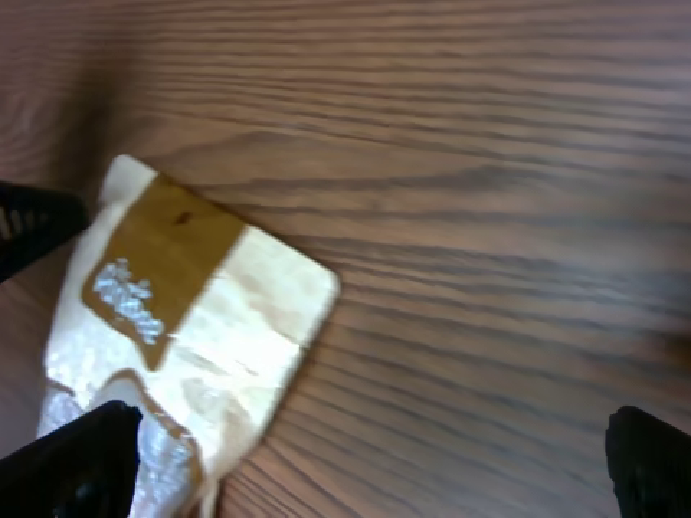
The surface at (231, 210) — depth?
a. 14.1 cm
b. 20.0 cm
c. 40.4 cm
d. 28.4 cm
b
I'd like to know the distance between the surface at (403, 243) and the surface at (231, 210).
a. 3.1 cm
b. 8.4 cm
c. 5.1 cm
b
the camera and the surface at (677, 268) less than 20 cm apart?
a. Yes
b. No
a
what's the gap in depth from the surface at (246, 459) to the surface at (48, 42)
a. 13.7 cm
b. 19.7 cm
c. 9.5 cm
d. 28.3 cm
c
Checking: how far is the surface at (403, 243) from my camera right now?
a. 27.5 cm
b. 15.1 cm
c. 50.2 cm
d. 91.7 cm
b
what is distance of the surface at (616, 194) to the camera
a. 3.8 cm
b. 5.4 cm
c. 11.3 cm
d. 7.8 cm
c
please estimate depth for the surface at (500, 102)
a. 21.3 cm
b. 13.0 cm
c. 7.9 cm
b
